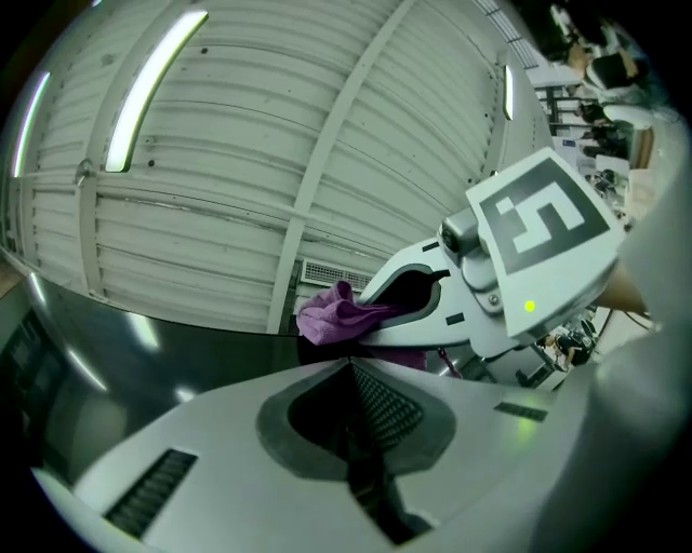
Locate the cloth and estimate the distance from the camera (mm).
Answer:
[336, 315], 127 mm

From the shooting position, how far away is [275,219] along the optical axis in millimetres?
1108

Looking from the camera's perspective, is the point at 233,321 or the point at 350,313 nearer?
the point at 350,313

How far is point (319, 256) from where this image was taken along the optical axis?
132.9 centimetres

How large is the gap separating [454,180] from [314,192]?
1559 millimetres

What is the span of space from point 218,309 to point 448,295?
164.8cm

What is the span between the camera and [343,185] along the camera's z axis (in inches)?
45.58

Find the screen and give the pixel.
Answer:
(162, 345)

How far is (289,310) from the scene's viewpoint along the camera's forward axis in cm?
123.1

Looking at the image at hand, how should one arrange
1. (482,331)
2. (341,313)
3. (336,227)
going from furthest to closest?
1. (336,227)
2. (341,313)
3. (482,331)

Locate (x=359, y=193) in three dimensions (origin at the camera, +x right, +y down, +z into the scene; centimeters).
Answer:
(10.5, -68.8, 122.5)

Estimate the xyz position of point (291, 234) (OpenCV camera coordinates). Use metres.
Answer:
(-0.349, -0.281, 0.989)

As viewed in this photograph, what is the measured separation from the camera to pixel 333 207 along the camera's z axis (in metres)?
1.210

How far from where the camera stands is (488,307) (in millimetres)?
86

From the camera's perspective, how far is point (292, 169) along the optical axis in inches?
39.36

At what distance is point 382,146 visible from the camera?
1.105 m

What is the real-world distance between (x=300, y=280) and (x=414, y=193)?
1278 millimetres

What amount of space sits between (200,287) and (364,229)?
1482mm

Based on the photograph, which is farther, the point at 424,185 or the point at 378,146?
the point at 424,185
